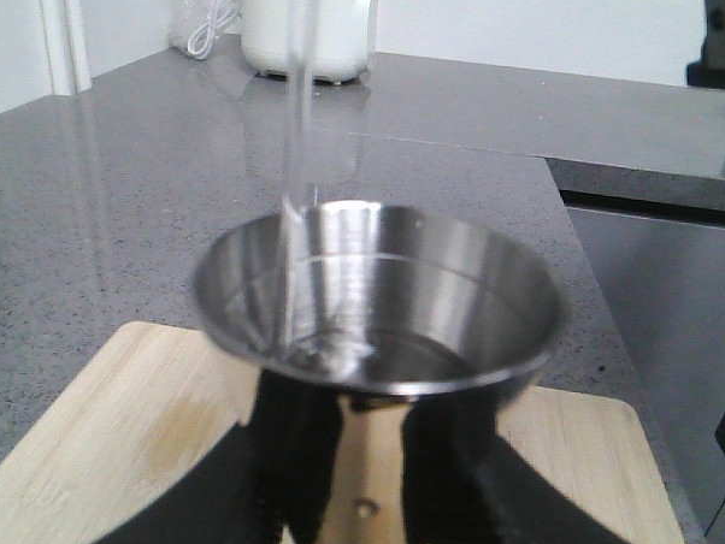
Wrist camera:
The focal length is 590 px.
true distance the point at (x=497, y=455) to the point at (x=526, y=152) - 69 centimeters
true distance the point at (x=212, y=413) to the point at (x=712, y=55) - 24 centimeters
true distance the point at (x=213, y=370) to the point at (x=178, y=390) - 2 centimeters
